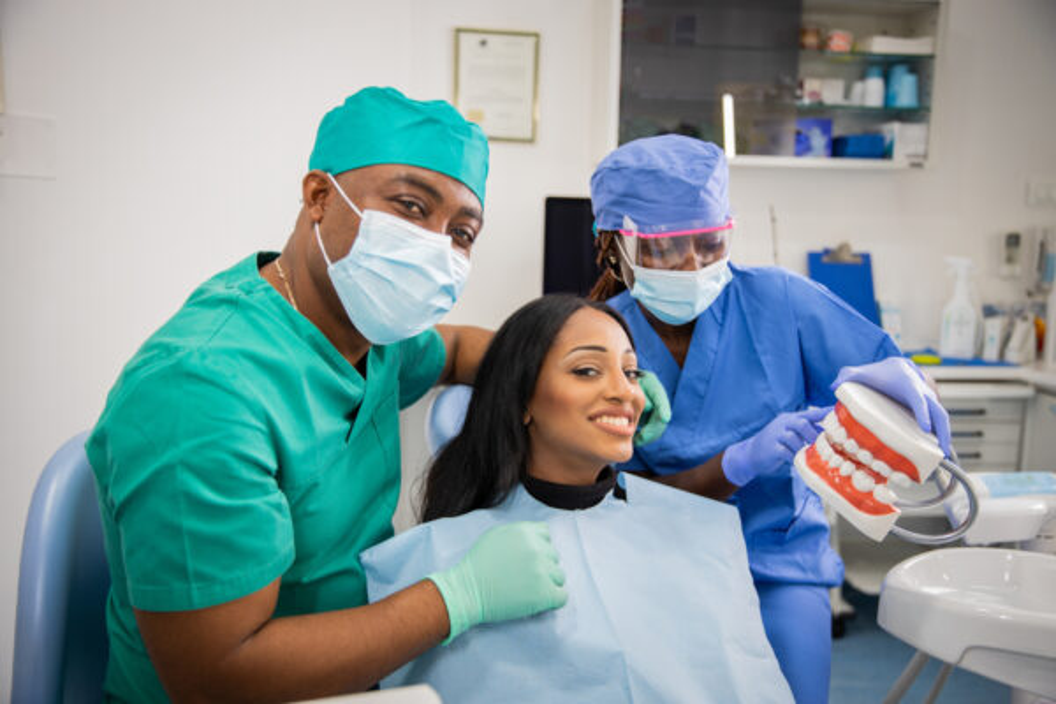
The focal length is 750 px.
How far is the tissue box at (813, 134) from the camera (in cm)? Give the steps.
Edge pixels: (813, 117), (813, 157)
Real size ~ 17.2 cm
Size in the image = 157 - 117 = 40 px
Depth = focal length * real size / size in the image = 750 * 17.2 / 40 = 322.5 cm
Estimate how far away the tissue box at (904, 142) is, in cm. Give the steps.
Edge pixels: (880, 130), (928, 130)
Real size ~ 20.1 cm
Size in the image = 928 - 880 = 48 px
Depth = focal length * real size / size in the image = 750 * 20.1 / 48 = 314.1 cm
